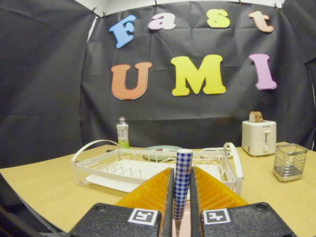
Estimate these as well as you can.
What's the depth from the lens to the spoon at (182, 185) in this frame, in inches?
Maybe 4.6 in.

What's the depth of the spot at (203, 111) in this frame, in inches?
Depth: 35.0 in.

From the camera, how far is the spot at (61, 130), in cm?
About 86.9 cm.

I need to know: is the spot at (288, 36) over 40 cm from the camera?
Yes

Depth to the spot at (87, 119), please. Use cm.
103.4 cm.

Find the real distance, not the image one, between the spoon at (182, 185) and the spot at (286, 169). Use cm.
It comes to 35.2 cm.

